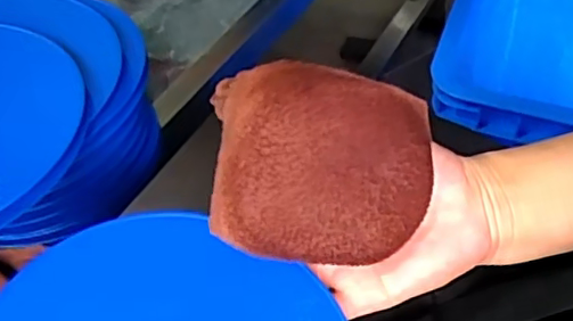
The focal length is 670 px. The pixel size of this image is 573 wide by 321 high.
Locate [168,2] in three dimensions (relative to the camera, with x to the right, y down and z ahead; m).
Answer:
(-0.117, -0.157, 0.667)

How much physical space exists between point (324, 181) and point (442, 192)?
3.26 inches

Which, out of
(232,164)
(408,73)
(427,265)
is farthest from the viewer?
(408,73)

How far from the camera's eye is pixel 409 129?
32.0 cm

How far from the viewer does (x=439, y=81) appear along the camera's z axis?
65.7cm

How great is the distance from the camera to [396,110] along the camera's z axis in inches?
12.34

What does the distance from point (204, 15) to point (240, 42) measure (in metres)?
0.051

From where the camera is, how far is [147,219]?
329mm

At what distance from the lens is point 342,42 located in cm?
131.5

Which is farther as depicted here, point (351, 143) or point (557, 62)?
point (557, 62)

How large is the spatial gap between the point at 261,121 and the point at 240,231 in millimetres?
50

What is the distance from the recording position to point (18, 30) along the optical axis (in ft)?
1.420

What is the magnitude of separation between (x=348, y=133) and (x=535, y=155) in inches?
5.10

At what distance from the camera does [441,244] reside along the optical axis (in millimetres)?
347

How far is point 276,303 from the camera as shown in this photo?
32.7cm

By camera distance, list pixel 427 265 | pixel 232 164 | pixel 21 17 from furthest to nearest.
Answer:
pixel 21 17 → pixel 427 265 → pixel 232 164

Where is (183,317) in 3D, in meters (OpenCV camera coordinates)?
(-0.048, 0.073, 0.313)

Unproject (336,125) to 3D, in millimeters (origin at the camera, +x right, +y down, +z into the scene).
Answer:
(23, -16, 297)

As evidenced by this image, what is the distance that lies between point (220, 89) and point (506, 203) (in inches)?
6.78

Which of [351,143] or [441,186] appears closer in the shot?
[351,143]

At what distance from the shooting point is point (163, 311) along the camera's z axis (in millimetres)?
311

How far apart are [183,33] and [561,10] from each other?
2.174 ft
